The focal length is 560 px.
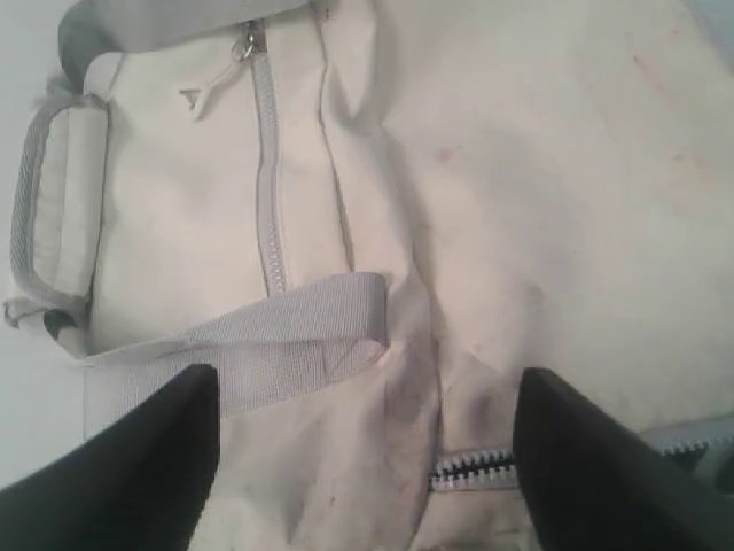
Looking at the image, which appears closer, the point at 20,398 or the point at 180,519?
the point at 180,519

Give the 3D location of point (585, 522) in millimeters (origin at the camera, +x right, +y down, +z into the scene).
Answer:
(35, 43, 90)

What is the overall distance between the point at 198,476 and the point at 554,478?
0.064 m

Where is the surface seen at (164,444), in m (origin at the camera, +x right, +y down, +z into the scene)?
(-0.031, 0.030, 0.088)

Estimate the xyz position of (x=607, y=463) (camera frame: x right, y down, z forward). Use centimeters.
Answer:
(3.5, 3.1, 8.3)

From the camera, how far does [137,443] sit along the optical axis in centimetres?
8.3

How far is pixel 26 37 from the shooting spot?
14.13 inches

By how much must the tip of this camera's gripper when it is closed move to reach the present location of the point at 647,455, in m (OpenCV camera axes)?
(0.040, -0.001, -0.035)

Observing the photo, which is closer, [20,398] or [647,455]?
[647,455]

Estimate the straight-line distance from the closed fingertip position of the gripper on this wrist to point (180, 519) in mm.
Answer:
42

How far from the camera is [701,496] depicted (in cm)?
7.4

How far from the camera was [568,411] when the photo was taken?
97mm

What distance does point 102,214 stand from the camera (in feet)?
0.996

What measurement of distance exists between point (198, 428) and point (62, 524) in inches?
1.60

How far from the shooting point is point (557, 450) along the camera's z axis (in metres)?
0.099

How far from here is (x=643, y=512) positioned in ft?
0.236

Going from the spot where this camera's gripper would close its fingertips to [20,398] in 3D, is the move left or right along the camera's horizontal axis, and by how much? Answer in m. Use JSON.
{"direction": "left", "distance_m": 0.159}

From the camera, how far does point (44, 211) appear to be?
30.6 centimetres

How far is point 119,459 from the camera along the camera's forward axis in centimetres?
7.9

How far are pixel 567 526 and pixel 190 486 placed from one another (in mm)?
65

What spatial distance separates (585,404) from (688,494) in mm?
26

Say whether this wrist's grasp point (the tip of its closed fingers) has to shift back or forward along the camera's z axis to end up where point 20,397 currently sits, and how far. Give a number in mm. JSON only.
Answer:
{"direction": "forward", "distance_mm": 141}

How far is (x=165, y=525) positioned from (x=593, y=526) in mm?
67

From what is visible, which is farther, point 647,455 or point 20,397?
point 20,397

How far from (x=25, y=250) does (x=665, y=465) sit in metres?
0.294
